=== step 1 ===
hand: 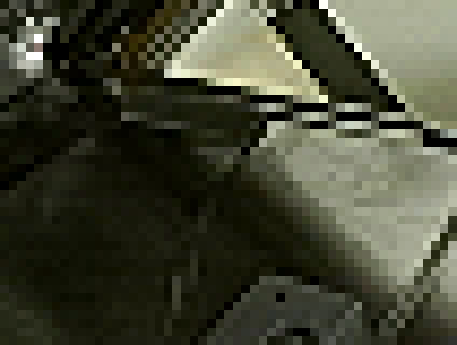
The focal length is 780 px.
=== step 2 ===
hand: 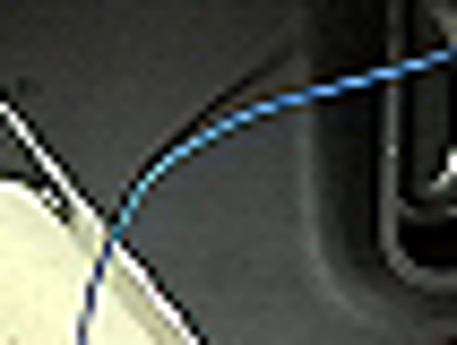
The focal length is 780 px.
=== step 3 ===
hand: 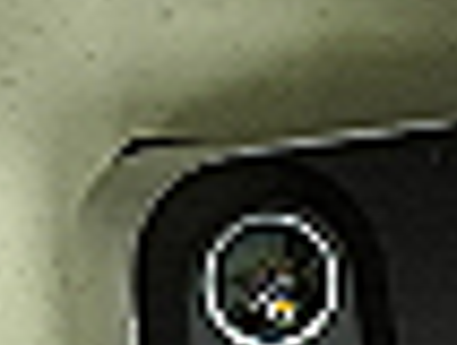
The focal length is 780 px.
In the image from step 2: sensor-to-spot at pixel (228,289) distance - 42.1 cm.
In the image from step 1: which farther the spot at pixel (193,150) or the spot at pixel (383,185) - The spot at pixel (193,150).
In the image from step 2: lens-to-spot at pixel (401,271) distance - 42.2 cm.
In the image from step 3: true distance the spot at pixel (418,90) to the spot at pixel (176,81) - 19.7 cm.
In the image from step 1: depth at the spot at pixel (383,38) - 144.4 cm.
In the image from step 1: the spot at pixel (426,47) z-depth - 139.3 cm.
